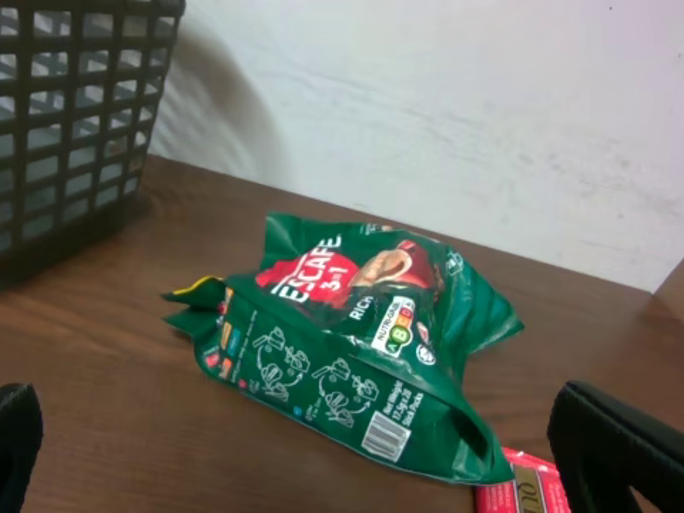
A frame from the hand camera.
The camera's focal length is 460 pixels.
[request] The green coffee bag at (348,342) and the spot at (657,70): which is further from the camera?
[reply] the spot at (657,70)
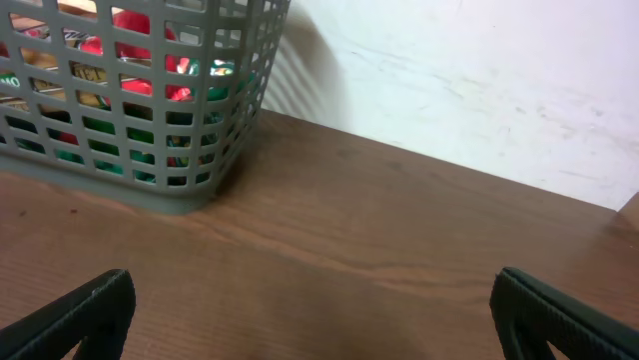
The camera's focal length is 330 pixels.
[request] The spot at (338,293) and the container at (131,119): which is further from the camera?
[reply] the spot at (338,293)
